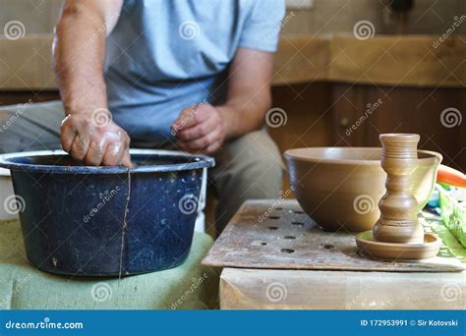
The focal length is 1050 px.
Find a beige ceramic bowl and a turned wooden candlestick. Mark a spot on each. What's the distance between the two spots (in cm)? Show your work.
Beige ceramic bowl: at (349, 185), depth ≈ 152.1 cm
Turned wooden candlestick: at (398, 192), depth ≈ 142.0 cm
Offset across the image ≈ 5.6 cm
Depth offset = 152.1 − 142.0 = 10.1 cm
Total distance = √(offset across the image² + depth offset²) = √(5.6² + 10.1²) = 11.5 cm
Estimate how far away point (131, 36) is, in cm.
212.8
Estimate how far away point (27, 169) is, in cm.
145.6
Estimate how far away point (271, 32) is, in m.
2.239
